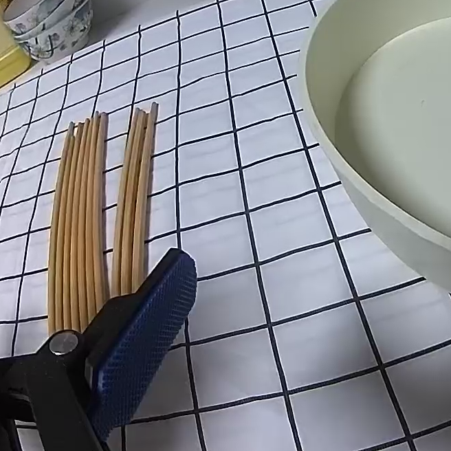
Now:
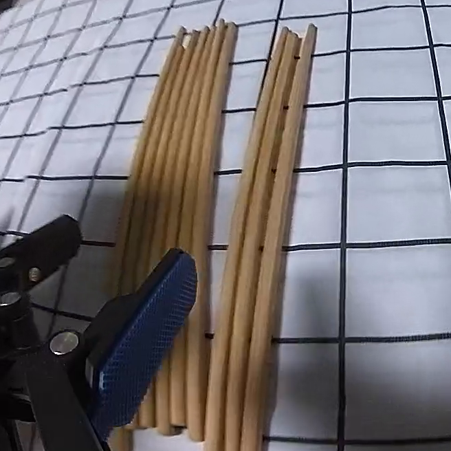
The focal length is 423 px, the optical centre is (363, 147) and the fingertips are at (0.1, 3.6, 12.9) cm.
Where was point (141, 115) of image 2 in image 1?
[53, 186]
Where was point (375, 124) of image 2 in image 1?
[195, 157]
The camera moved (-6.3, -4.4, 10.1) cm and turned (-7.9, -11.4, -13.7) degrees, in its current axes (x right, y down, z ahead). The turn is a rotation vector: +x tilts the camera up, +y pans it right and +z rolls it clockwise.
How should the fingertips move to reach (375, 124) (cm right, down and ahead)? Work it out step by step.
In image 1: (195, 157)
Lens distortion: too large to triangulate
Estimated depth ≈ 20.2 cm
Right of the camera = (x - centre x) · depth / focal length = (375 - 363) · 20.2 / 423 = 0.6 cm
Down from the camera = (y - centre y) · depth / focal length = (124 - 147) · 20.2 / 423 = -1.1 cm
From the fingertips = (right, down, depth) - fingertips = (0.6, -1.1, 20.2) - (0.1, 3.6, 12.9) = (0.5, -4.7, 7.3) cm
Is that point where the fingertips would close? no
